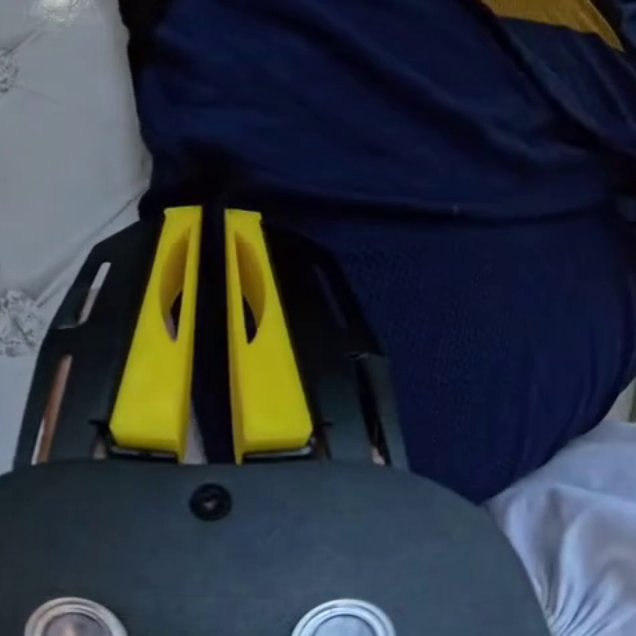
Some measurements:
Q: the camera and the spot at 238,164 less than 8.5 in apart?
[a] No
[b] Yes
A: [b]
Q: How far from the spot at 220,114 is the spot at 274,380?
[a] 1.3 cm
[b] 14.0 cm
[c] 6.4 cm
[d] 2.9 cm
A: [b]
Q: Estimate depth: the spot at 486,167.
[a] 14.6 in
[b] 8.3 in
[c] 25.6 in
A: [b]
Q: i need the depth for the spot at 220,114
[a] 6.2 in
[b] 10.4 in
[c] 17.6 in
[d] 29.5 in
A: [a]
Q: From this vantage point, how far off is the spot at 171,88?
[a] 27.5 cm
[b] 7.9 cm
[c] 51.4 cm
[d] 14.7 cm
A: [d]
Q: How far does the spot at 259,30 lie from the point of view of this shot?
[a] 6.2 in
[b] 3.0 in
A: [a]
